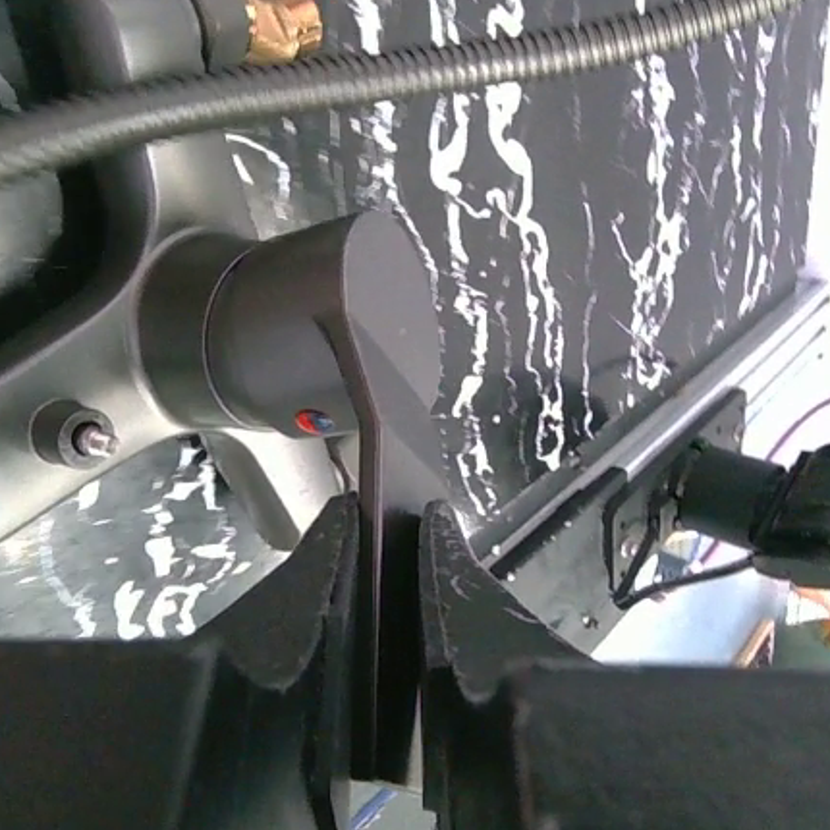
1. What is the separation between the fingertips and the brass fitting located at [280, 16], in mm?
~150 millimeters
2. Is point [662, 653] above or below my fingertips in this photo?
below
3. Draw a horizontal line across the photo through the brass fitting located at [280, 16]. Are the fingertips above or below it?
below
